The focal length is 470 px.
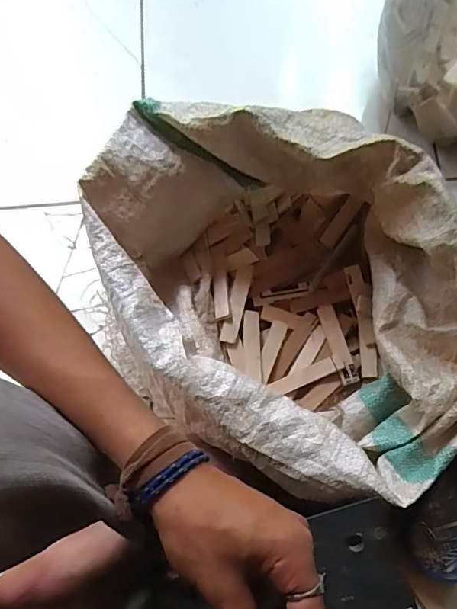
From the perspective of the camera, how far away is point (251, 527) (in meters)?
0.231

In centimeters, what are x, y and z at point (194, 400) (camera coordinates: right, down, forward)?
(-3.0, 9.1, 43.1)

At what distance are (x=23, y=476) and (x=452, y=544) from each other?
1.484 feet

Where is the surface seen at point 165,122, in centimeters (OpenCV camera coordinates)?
(-5.4, -16.0, 51.8)

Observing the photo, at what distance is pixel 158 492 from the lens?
9.61 inches

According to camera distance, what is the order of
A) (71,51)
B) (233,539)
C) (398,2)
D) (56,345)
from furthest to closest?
(71,51) > (398,2) > (56,345) > (233,539)

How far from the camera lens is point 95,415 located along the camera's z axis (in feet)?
0.870

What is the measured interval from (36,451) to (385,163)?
403mm

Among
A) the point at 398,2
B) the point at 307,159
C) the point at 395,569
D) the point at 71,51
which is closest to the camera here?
the point at 395,569

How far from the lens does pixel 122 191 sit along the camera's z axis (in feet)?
1.685

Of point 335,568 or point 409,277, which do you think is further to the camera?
point 409,277

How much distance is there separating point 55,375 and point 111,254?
225 millimetres

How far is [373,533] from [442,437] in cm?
12.7

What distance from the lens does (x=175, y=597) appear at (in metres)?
0.336

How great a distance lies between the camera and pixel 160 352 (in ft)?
1.466

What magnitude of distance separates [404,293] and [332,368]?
4.41 inches

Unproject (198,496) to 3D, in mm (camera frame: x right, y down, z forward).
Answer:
(-17, 105, 243)

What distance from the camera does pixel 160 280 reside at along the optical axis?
22.91 inches

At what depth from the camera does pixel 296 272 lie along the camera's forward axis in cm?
59.2

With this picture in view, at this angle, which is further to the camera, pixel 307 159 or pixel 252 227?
pixel 252 227

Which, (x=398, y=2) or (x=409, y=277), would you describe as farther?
(x=398, y=2)

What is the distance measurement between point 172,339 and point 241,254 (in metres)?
0.180

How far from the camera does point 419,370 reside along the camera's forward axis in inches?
17.06
